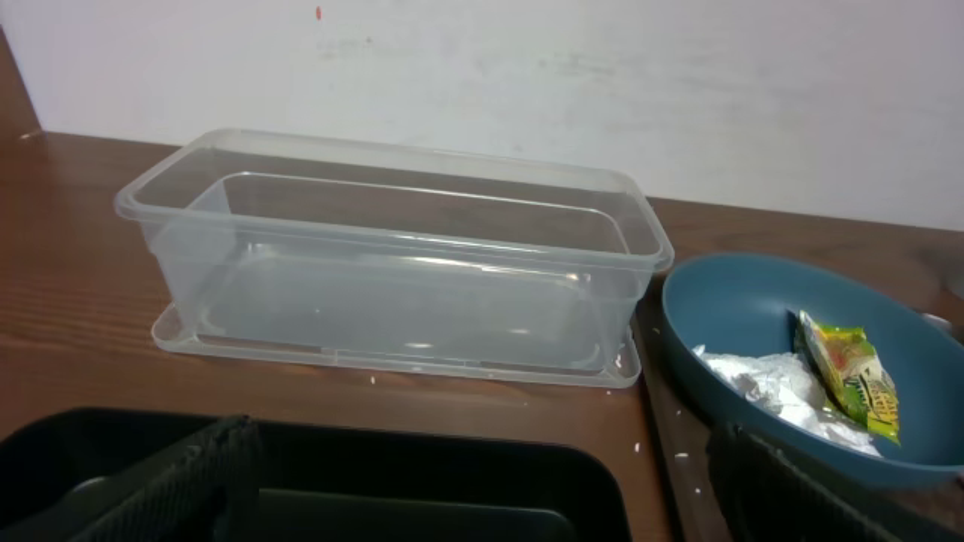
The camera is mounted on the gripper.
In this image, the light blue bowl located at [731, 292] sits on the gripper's right.
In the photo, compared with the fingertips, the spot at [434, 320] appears higher.
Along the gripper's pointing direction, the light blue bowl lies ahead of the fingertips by 28.7 cm.
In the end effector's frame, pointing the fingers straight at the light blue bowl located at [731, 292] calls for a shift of 20.5 cm right and 12.2 cm down.
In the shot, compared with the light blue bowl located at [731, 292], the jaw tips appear lower.
